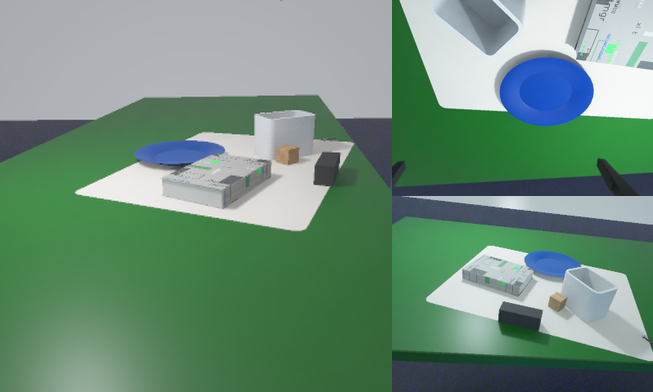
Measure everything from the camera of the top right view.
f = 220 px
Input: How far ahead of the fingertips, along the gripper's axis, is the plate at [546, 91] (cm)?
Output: 35.0 cm
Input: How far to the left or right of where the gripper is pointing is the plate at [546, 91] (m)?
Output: 0.080 m right
